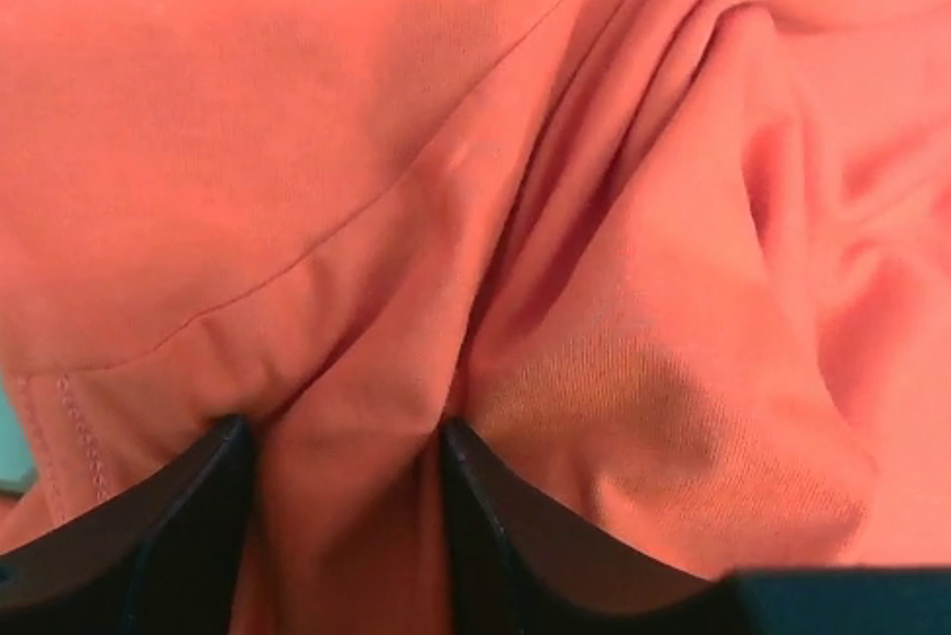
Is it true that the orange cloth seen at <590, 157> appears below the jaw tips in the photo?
No
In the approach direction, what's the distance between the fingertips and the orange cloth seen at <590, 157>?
0.034 m
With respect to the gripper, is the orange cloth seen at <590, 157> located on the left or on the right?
Right
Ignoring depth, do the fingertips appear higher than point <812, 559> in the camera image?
Yes
